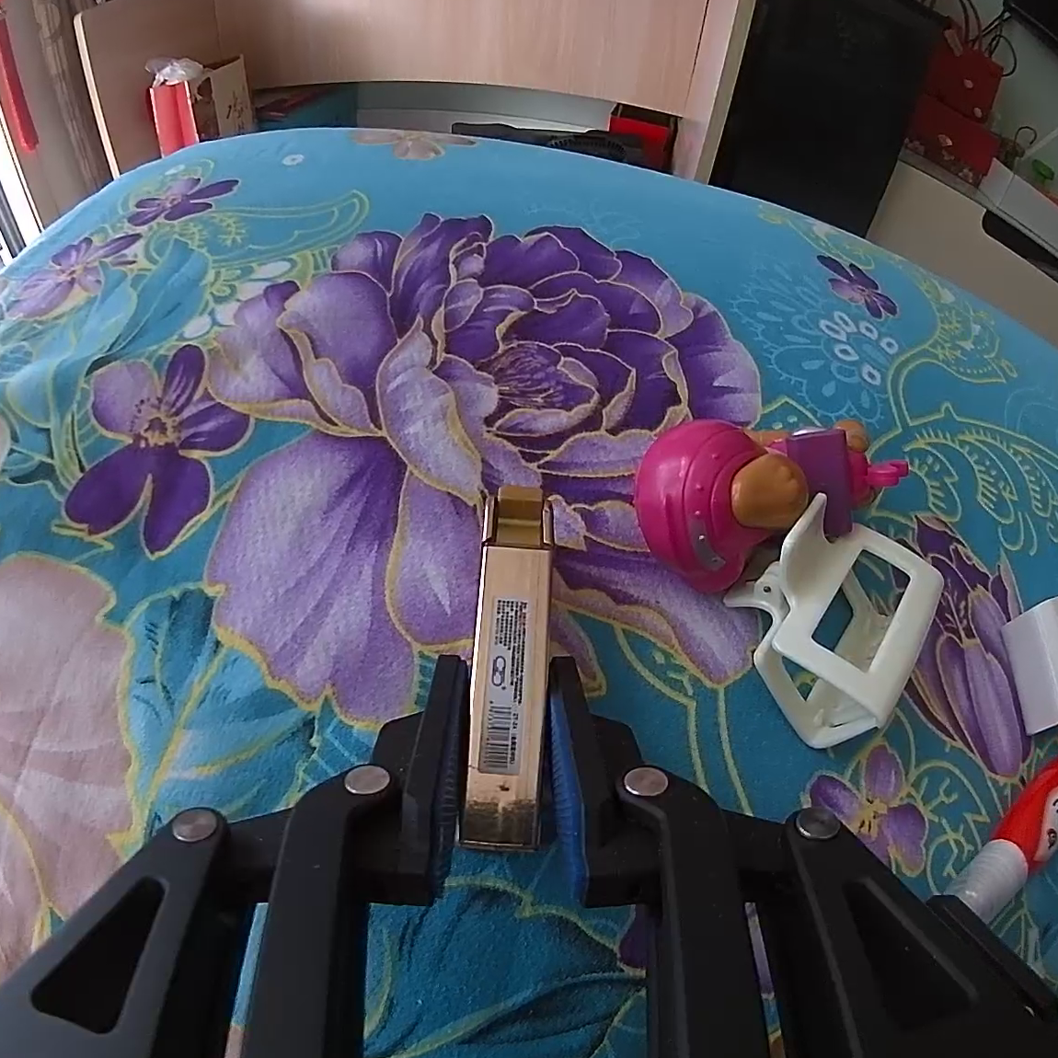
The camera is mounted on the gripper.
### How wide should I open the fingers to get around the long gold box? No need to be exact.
Around 15 mm

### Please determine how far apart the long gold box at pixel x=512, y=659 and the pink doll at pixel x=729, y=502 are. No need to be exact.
Around 59 mm

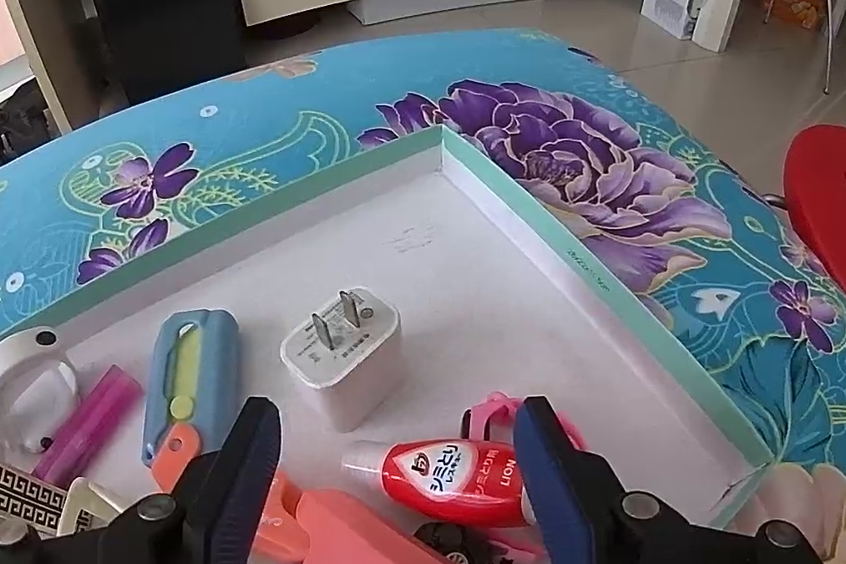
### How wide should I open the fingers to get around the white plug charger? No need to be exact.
Around 41 mm

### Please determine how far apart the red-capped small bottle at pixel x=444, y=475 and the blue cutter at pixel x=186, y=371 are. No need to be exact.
Around 116 mm

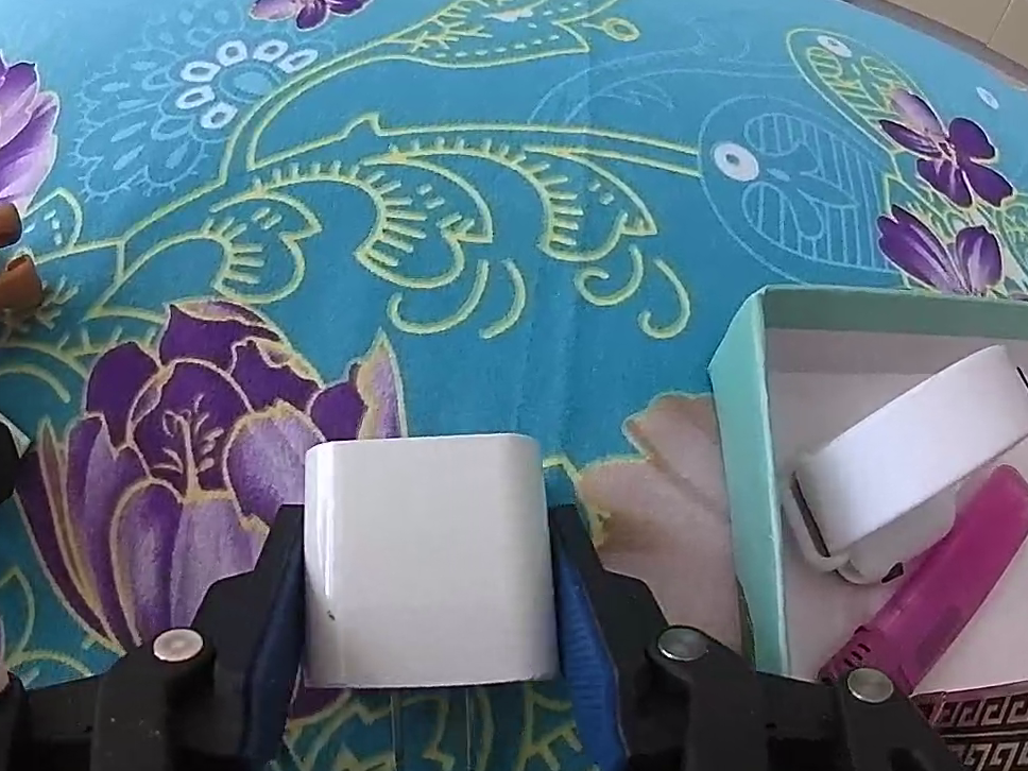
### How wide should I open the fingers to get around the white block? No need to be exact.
Around 40 mm

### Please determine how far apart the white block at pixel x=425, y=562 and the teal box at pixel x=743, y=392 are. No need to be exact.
Around 70 mm

